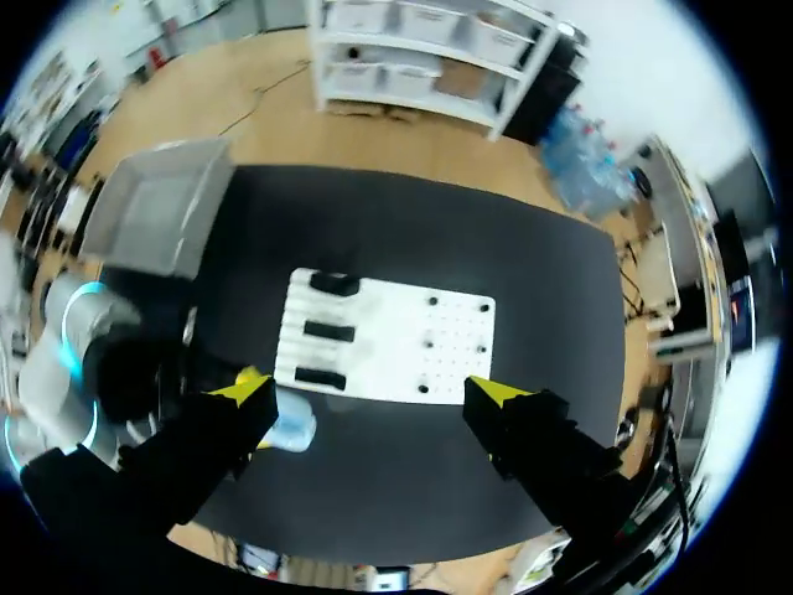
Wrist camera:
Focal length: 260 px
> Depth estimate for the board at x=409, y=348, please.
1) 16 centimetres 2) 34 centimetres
2) 34 centimetres
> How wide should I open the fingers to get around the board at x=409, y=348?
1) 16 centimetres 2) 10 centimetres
1) 16 centimetres
